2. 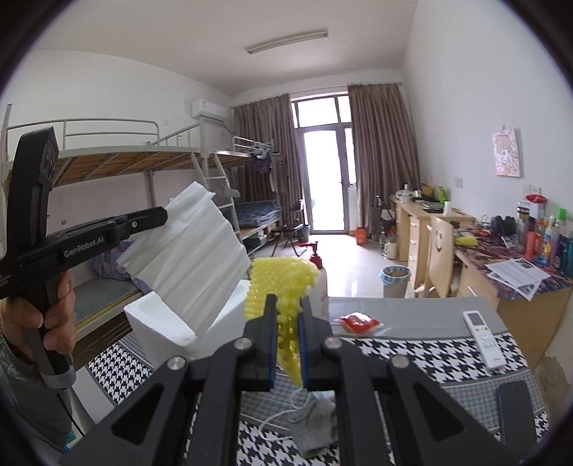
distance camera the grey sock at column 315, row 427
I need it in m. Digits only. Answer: 0.2
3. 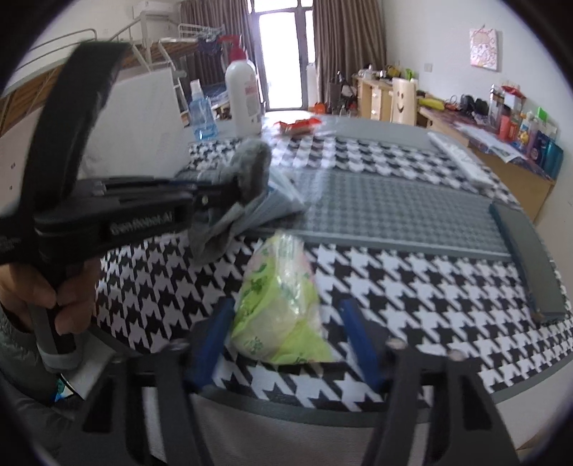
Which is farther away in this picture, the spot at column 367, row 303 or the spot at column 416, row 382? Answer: spot at column 367, row 303
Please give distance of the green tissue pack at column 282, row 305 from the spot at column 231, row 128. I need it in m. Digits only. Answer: 0.4
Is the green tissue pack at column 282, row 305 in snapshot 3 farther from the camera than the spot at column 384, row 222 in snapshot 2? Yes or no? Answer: no
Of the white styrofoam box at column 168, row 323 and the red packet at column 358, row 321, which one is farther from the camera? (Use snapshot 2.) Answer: red packet
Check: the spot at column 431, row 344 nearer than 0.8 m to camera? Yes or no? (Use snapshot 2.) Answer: yes
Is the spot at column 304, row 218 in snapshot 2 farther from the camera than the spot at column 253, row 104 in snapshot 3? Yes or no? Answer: yes
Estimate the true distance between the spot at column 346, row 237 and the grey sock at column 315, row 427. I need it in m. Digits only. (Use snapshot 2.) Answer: 3.5
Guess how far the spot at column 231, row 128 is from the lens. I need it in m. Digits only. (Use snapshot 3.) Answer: 0.4
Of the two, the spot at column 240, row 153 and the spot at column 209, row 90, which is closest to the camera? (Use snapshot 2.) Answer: spot at column 240, row 153
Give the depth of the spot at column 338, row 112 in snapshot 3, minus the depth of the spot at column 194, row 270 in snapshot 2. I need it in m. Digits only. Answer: 2.4
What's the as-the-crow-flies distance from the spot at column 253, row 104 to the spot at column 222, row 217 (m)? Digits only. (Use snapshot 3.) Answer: 0.3
